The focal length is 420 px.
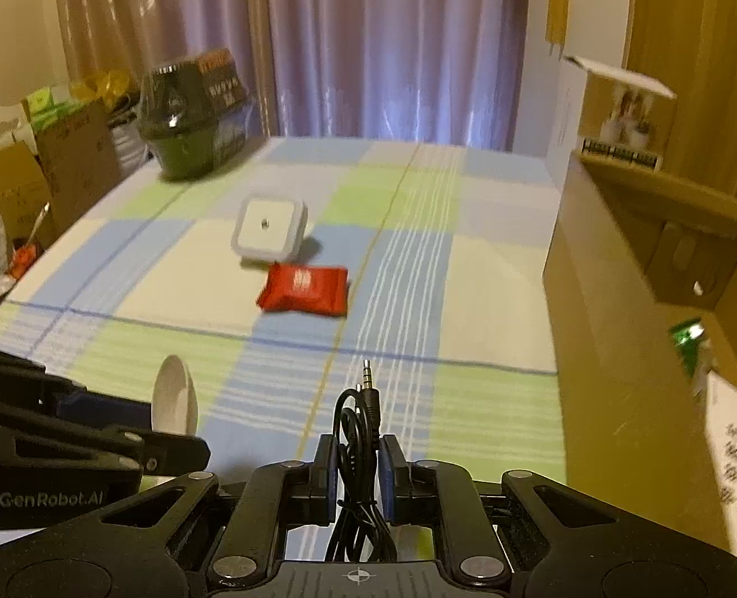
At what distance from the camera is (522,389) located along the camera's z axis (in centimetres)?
27.6

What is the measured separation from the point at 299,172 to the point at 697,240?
48.4 centimetres

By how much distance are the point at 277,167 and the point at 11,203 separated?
943 millimetres

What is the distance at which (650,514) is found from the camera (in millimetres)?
114

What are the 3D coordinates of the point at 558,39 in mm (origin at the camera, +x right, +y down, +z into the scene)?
(435, -612, 773)

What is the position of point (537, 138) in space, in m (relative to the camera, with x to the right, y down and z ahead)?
(0.470, -0.458, 1.062)

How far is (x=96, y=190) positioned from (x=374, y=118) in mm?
991

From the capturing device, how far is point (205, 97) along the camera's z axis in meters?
0.498

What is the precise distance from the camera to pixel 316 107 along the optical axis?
4.662 ft

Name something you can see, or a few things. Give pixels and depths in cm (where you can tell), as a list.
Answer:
- night light [268, 229]: 37.4 cm
- red packet [302, 287]: 33.5 cm
- coiled black audio cable [360, 439]
- cardboard box [659, 315]: 13.9 cm

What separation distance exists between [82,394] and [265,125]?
1.482 meters

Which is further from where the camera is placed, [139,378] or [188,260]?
[188,260]

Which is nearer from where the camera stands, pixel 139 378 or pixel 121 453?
pixel 121 453

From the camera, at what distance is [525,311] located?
341mm

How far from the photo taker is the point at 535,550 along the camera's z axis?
0.062 meters

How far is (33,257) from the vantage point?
83.6 cm

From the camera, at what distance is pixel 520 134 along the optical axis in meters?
1.264

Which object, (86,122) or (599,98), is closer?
(599,98)
